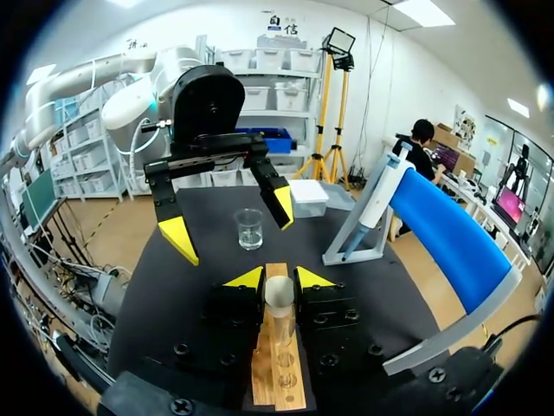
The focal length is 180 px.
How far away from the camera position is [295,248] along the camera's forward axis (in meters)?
0.45

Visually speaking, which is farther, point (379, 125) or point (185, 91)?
point (379, 125)

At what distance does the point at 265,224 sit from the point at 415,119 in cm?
317.5

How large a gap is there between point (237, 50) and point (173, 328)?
6.449 ft

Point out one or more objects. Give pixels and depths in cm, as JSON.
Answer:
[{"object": "pipette", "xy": [381, 195], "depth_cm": 24.3}]

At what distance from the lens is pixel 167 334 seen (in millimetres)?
222

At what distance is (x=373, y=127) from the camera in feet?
7.34

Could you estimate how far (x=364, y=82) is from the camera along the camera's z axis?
1866mm

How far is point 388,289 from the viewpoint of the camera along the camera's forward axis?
333 mm

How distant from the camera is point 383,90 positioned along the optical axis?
1934 millimetres

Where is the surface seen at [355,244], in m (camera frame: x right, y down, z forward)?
(0.130, 0.072, 0.295)

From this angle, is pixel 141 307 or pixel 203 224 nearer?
pixel 141 307

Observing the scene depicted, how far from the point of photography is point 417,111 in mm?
2104

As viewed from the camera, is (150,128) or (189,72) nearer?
(189,72)

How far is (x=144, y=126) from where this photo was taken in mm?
154

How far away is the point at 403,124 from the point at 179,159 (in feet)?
10.37

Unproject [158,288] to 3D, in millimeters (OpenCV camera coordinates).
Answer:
(-269, 187, 304)

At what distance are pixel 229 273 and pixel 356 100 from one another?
2490 millimetres
